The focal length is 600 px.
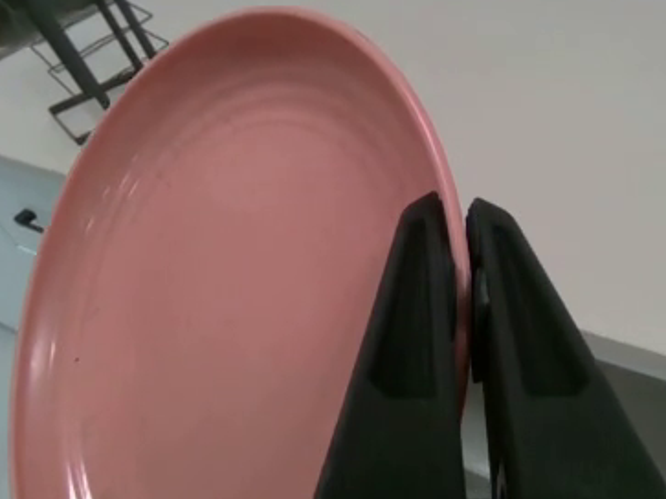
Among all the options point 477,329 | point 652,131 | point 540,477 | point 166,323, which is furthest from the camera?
point 652,131

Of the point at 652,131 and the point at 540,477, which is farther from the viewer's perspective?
the point at 652,131

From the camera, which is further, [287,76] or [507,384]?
[287,76]

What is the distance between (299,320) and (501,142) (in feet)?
1.402

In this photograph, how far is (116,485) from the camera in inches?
7.08

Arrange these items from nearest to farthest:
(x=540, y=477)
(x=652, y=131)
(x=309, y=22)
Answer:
(x=540, y=477), (x=309, y=22), (x=652, y=131)

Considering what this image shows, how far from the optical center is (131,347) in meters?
0.187

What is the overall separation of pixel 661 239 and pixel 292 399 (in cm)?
35.7

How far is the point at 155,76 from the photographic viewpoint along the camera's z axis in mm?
173

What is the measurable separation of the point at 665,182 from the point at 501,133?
15.4 centimetres

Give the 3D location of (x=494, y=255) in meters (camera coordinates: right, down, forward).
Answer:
(0.027, 0.001, 0.099)

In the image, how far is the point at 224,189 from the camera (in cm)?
17.2

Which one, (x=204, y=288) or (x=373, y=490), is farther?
(x=204, y=288)

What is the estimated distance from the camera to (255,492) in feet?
0.495

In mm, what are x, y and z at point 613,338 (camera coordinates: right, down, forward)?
(175, 56, 357)

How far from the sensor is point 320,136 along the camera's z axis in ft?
0.498

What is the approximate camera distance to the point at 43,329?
0.645ft

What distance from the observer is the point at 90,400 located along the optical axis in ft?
0.626

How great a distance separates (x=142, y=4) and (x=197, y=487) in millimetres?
1048

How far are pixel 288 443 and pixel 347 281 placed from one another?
42mm

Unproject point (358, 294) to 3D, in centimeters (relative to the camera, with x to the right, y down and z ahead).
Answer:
(0.6, 1.0, 14.1)

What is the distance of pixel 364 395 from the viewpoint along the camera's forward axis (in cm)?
7.8

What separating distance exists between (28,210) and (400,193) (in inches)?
34.24
